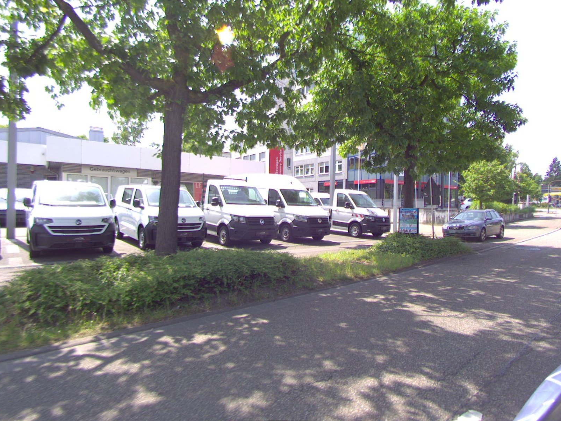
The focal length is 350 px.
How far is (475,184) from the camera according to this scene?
2752 cm

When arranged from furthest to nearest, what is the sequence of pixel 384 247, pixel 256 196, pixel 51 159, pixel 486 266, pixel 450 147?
pixel 51 159
pixel 450 147
pixel 256 196
pixel 384 247
pixel 486 266

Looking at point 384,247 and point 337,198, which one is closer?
point 384,247

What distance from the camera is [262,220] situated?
11.5m

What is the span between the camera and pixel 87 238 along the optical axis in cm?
890

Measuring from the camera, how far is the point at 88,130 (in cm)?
2268

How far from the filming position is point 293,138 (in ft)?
31.7

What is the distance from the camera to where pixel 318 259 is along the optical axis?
9.48 meters

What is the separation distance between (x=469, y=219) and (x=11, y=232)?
61.1 ft

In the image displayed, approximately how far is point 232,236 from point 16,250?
6.23 metres

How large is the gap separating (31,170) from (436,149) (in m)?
22.4

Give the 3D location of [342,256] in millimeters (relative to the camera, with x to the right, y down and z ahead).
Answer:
(1713, 1240, 9682)

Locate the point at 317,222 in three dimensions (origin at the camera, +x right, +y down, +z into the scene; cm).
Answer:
(147, 45, 1394)

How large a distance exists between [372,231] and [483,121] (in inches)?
250

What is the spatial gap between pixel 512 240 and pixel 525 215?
27.9 m

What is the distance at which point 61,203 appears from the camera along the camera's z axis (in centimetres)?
929

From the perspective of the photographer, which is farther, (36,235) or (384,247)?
(384,247)

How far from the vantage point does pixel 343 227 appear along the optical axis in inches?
692

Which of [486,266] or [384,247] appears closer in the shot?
[486,266]

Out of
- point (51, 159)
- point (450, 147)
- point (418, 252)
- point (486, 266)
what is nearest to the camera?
point (486, 266)

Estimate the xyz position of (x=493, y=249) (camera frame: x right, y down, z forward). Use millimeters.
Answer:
(7746, 1375, 12709)

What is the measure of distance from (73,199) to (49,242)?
1837mm

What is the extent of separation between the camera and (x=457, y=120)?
16.1 m
